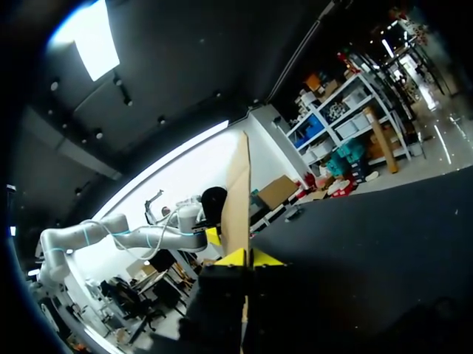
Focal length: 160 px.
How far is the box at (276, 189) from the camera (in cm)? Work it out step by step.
Actual span ≈ 21.0 cm
Endpoints: (271, 182), (285, 200)
Span in pixels = √((285 − 271)² + (200 − 182)²) = 23 px
Distance from the camera = focal length × actual span / span in pixels = 160 × 21.0 / 23 = 146.1 cm
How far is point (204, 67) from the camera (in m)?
1.963
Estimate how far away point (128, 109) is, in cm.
177.9
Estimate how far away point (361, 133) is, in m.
1.815
